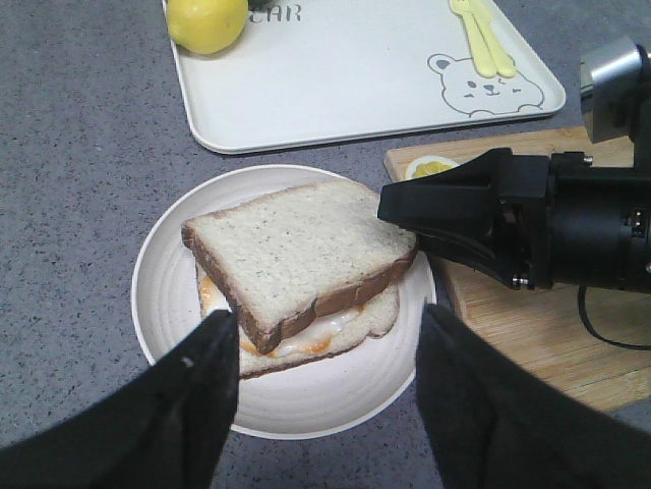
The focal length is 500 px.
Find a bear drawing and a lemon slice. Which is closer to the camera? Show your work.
Bear drawing: pixel (479, 91), depth ≈ 51.1 cm
Lemon slice: pixel (431, 164), depth ≈ 41.8 cm
Comparison: 41.8 < 51.1
Closer: lemon slice
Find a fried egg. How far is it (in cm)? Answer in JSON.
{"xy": [208, 295], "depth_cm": 31.5}
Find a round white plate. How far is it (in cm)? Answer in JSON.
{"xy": [304, 403], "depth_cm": 30.7}
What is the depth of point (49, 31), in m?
0.469
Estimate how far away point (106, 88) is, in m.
0.438
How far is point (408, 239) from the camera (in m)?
0.335
